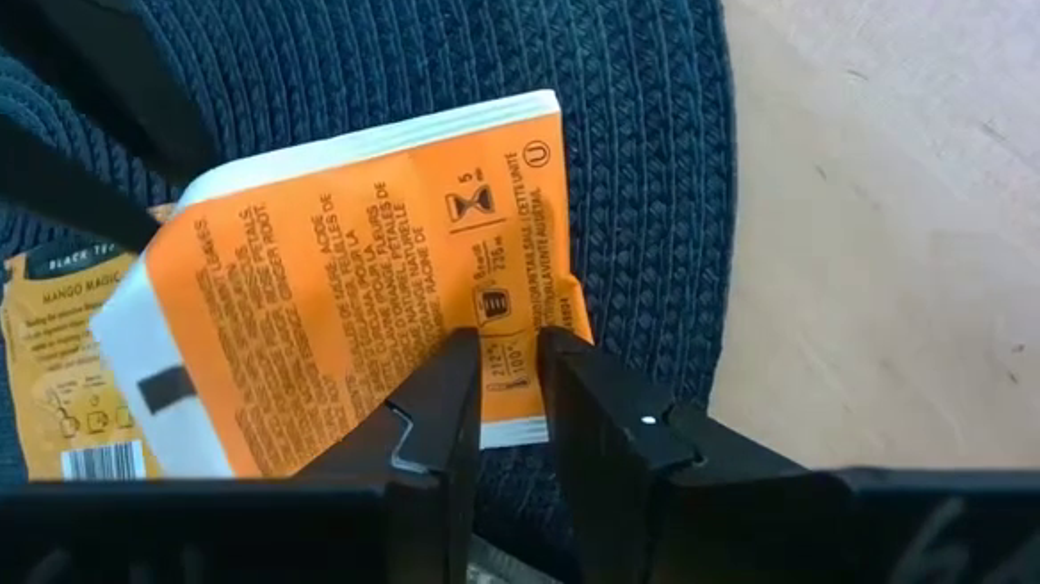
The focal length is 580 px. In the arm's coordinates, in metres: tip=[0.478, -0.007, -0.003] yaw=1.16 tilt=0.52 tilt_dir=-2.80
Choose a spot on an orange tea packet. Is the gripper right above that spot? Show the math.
Orange tea packet: at (381, 316)
Going straight down, the gripper lands at: (522, 356)
Offset right in the image ≈ -0.020 m
Offset up in the image ≈ 0.008 m
Image right, in the arm's axes = (cos(yaw), sin(yaw)) = (cos(1.16), sin(1.16)) = (0.399, 0.917)
Image up, in the arm's axes = (-sin(yaw), cos(yaw)) = (-0.917, 0.399)
Move = offset right * image right + offset up * image up = -0.020 * (0.399, 0.917) + 0.008 * (-0.917, 0.399) = (-0.015, -0.015) m
New position = tip + move = (0.478, -0.007) + (-0.015, -0.015) = (0.463, -0.022) m
Distance to move = sqrt((-0.015)^2 + (-0.015)^2) = 0.021 m
Lined up (within 0.02 m)? 0.021 >= 0.02, so no
